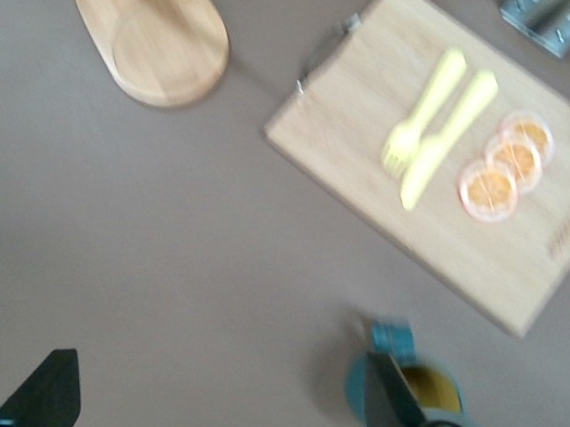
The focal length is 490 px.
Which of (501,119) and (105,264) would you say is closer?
(105,264)

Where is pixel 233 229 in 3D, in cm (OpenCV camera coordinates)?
(-5.4, 1.7, 50.6)

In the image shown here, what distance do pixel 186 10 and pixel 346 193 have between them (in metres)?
0.273

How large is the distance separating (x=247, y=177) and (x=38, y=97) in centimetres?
25.0

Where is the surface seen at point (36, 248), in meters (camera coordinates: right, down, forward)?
(-0.258, 0.037, 0.489)

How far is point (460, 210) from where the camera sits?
1.679ft

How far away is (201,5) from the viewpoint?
1.753 ft

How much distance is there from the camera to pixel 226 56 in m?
0.528

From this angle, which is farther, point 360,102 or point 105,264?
point 360,102

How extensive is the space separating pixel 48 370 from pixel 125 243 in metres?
0.378

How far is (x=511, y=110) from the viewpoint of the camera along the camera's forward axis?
53.2 cm

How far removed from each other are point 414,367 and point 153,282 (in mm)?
264

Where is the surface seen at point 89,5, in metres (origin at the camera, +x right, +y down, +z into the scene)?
(-0.221, -0.236, 0.525)

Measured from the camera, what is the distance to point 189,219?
505 mm

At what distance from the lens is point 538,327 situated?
1.683 ft

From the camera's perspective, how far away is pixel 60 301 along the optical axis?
1.583ft

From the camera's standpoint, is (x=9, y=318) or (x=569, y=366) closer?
(x=9, y=318)

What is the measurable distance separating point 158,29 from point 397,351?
42.1 cm

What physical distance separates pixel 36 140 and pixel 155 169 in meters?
0.135

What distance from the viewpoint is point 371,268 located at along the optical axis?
0.510m

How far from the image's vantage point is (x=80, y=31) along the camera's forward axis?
0.529 metres
